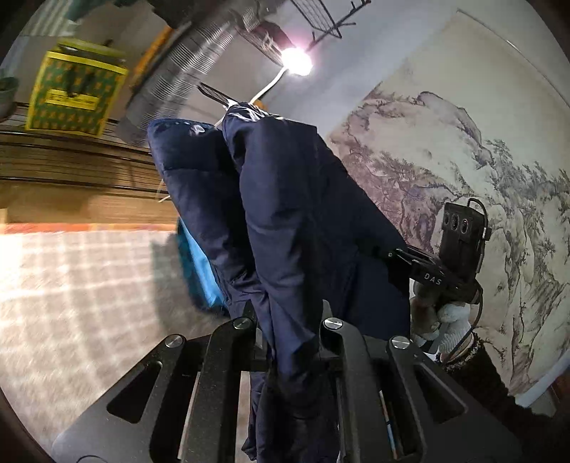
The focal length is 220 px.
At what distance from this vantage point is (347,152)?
108.4cm

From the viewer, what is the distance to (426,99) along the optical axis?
84.1cm

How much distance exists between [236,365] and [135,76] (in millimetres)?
813

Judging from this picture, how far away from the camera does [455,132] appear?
30.63 inches

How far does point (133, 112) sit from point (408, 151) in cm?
115.0

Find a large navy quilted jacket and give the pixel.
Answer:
[285, 214]

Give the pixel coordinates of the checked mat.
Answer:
[89,285]

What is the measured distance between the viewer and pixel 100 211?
62.8 centimetres

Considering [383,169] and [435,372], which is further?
[383,169]

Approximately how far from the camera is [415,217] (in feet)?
2.98

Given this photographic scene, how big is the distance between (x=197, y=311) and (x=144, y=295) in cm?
10.1

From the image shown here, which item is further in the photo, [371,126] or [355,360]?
[371,126]

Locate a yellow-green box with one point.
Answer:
(75, 93)

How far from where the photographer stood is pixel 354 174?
1.07 m

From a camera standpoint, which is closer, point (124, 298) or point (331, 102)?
point (124, 298)

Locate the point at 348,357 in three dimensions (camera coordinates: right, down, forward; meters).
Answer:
(0.021, 0.045, 0.063)

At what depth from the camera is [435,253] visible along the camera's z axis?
0.86 meters

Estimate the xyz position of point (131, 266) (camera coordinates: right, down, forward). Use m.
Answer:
(-0.273, 0.071, 0.305)

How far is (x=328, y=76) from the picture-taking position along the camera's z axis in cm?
113.6

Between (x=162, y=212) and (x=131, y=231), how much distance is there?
63.9 cm
